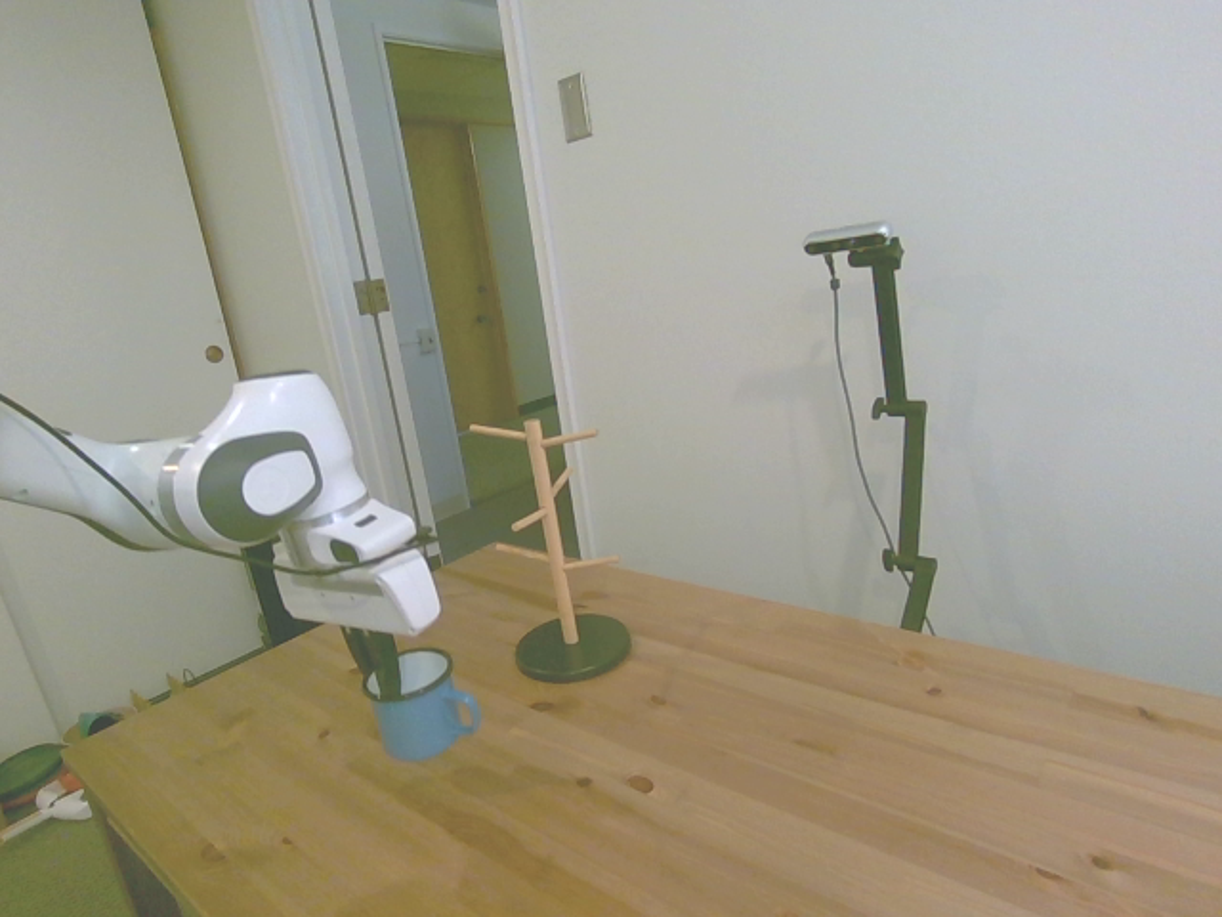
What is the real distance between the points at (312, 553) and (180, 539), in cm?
10.9
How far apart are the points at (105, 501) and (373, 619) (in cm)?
24.2
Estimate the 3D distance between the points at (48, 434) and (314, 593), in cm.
26.8
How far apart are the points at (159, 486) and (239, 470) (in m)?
0.07
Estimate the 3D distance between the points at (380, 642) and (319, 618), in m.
0.07
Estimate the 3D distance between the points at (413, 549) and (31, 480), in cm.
29.3
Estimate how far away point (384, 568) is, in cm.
67.4
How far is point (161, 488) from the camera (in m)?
0.60
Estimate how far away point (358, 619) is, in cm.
72.8
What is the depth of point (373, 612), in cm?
71.0
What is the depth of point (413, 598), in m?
0.69
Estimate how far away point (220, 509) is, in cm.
58.2
